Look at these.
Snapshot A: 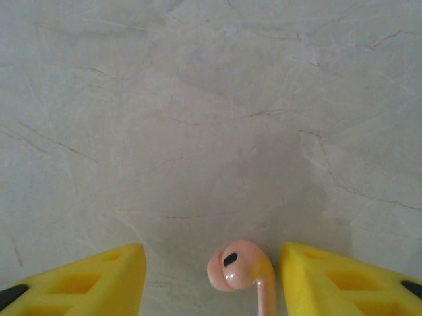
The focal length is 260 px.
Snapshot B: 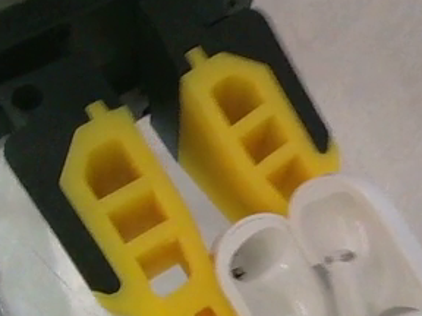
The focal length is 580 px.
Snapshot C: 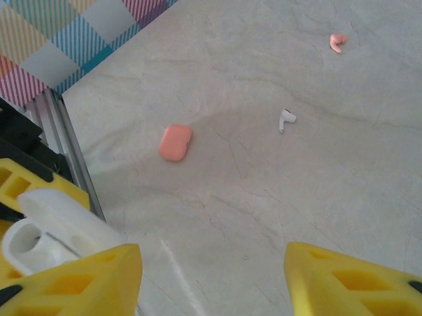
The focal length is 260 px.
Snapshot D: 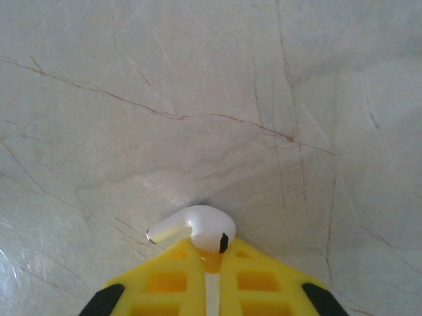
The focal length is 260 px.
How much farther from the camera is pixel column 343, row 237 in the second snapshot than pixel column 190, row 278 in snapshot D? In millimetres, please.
52 millimetres
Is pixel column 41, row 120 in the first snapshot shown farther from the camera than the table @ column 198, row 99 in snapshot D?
Yes
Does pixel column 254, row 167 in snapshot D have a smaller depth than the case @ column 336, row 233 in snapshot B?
Yes
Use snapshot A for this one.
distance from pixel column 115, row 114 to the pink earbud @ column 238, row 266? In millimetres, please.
~77 millimetres
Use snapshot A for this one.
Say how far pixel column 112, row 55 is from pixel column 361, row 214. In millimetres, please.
~114 millimetres
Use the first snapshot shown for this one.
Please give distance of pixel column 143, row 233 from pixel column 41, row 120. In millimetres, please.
~70 millimetres
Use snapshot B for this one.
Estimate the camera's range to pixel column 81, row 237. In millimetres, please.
~120 millimetres
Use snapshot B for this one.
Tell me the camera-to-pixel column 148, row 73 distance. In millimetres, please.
~150 millimetres
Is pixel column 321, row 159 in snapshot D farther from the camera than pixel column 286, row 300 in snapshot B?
No
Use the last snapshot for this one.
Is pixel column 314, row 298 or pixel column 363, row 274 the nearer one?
Pixel column 314, row 298
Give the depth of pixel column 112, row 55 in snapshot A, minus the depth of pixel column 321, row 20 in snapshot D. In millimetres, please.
38 millimetres
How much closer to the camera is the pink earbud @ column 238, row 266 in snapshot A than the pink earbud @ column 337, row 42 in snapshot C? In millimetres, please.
293 millimetres
